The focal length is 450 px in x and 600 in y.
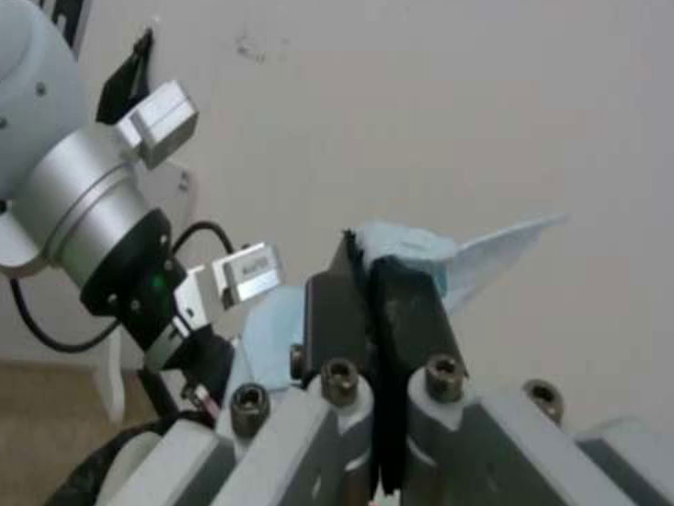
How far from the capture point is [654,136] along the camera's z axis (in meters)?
0.487

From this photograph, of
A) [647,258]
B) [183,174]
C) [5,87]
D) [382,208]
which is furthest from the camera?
[183,174]

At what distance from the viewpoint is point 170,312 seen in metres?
0.281

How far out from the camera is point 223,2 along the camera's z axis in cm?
110.8

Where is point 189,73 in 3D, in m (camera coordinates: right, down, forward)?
(-0.389, -0.355, 1.174)

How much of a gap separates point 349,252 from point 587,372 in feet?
1.472

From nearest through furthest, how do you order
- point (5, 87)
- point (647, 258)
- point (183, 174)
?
point (5, 87) < point (647, 258) < point (183, 174)

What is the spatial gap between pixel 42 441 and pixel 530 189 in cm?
87.0

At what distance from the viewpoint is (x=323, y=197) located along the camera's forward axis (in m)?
0.786

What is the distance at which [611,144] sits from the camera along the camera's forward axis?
0.512 meters

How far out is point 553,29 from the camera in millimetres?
573

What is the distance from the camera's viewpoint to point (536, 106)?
572mm

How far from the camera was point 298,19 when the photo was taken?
906 mm

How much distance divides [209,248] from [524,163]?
66.5 cm

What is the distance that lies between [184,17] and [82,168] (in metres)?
1.098

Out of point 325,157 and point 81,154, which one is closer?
point 81,154

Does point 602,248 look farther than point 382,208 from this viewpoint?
No

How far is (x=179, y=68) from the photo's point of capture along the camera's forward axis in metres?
1.214

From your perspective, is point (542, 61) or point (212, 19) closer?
point (542, 61)

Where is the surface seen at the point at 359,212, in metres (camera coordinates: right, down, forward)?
(0.036, -0.048, 0.729)

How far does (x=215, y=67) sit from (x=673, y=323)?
0.978m

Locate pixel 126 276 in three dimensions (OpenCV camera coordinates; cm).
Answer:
(-13.2, 1.1, 27.6)

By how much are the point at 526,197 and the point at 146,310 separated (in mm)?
459
